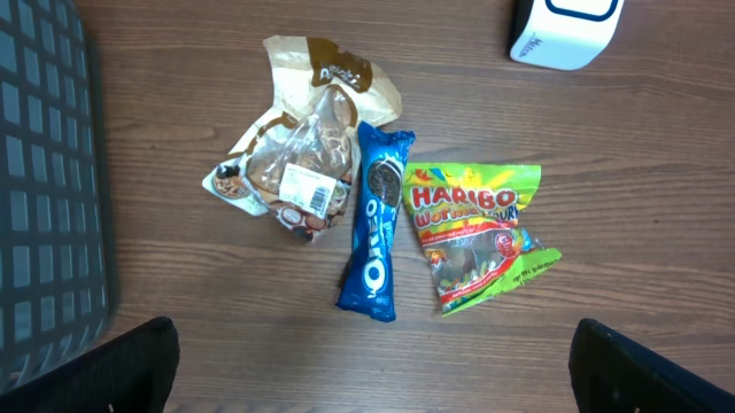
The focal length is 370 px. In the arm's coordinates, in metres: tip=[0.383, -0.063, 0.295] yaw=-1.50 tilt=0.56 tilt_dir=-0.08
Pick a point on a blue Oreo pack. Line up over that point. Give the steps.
Blue Oreo pack: pixel (365, 297)
Where the gripper would land: (341, 265)
Gap right in the image ≈ 0.023 m
Gap up in the image ≈ -0.028 m
Image right, in the arm's axes = (cos(yaw), sin(yaw)) = (cos(-1.50), sin(-1.50)) = (0.071, -0.997)
Image up, in the arm's axes = (-sin(yaw), cos(yaw)) = (0.997, 0.071)
Move = gap right * image right + gap up * image up = 0.023 * (0.071, -0.997) + (-0.028) * (0.997, 0.071) = (-0.026, -0.025) m
New position = tip + move = (0.383, -0.063) + (-0.026, -0.025) = (0.357, -0.088) m
Length of the move = sqrt((-0.026)^2 + (-0.025)^2) = 0.036 m
Lined up before the move (within 0.02 m)? 0.036 >= 0.02, so no
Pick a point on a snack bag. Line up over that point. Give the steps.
Snack bag: pixel (465, 199)
Where the gripper would land: (341, 265)
Gap right in the image ≈ 0.127 m
Gap up in the image ≈ 0.071 m
Image right, in the arm's axes = (cos(yaw), sin(yaw)) = (cos(-1.50), sin(-1.50)) = (0.071, -0.997)
Image up, in the arm's axes = (-sin(yaw), cos(yaw)) = (0.997, 0.071)
Move = gap right * image right + gap up * image up = 0.127 * (0.071, -0.997) + 0.071 * (0.997, 0.071) = (0.080, -0.122) m
New position = tip + move = (0.383, -0.063) + (0.080, -0.122) = (0.463, -0.185) m
Length of the move = sqrt(0.080^2 + (-0.122)^2) = 0.146 m
Lined up before the move (within 0.02 m)? 0.146 >= 0.02, so no
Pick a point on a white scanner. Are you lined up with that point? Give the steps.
White scanner: pixel (565, 28)
Where the gripper would land: (341, 265)
Gap right in the image ≈ 0.218 m
Gap up in the image ≈ 0.239 m
Image right, in the arm's axes = (cos(yaw), sin(yaw)) = (cos(-1.50), sin(-1.50)) = (0.071, -0.997)
Image up, in the arm's axes = (-sin(yaw), cos(yaw)) = (0.997, 0.071)
Move = gap right * image right + gap up * image up = 0.218 * (0.071, -0.997) + 0.239 * (0.997, 0.071) = (0.254, -0.200) m
New position = tip + move = (0.383, -0.063) + (0.254, -0.200) = (0.637, -0.263) m
Length of the move = sqrt(0.254^2 + (-0.200)^2) = 0.323 m
Lined up (within 0.02 m)? 0.323 >= 0.02, so no
